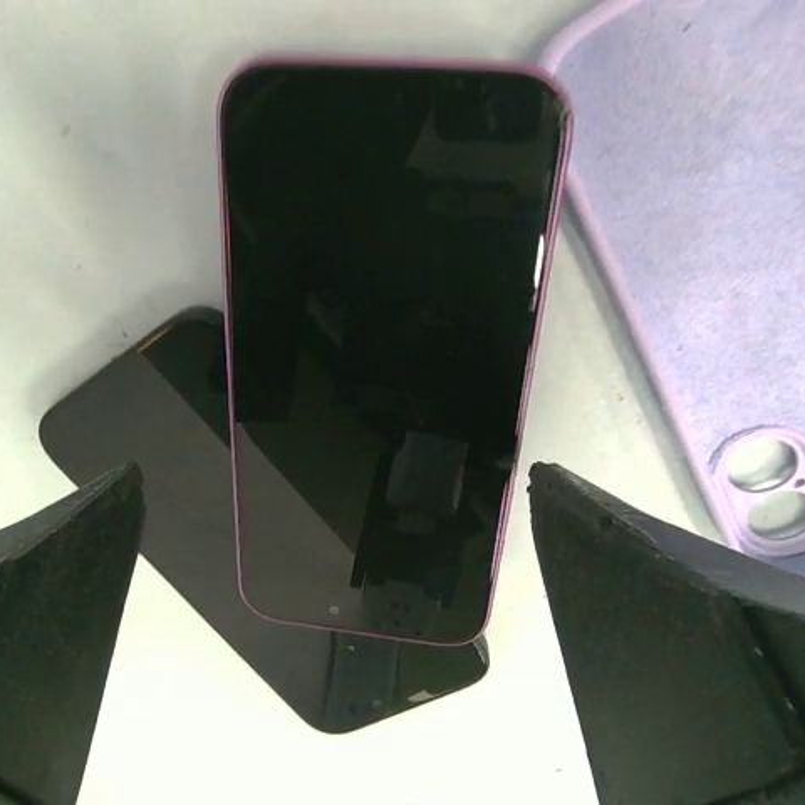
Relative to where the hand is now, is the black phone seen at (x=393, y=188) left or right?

The answer is right.

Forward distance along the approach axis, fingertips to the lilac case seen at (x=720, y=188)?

1.7 inches from the fingertips.

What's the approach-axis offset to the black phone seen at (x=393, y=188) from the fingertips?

Approximately 1.4 inches.

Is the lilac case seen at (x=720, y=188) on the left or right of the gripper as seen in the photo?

Looks like right.

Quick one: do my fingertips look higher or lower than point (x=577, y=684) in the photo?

In the photo, the fingertips appear higher than point (x=577, y=684).

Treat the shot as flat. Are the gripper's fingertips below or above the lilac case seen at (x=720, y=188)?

The gripper's fingertips appear below the lilac case seen at (x=720, y=188) in the shot.

